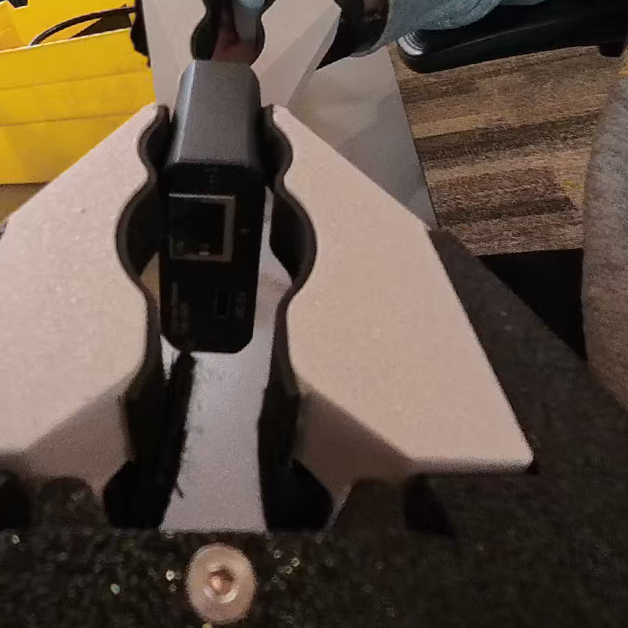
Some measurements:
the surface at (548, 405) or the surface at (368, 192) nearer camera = the surface at (548, 405)
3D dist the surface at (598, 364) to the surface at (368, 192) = 172 mm
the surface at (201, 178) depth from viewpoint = 107 mm
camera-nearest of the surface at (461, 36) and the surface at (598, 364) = the surface at (598, 364)
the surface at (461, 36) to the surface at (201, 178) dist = 300 mm
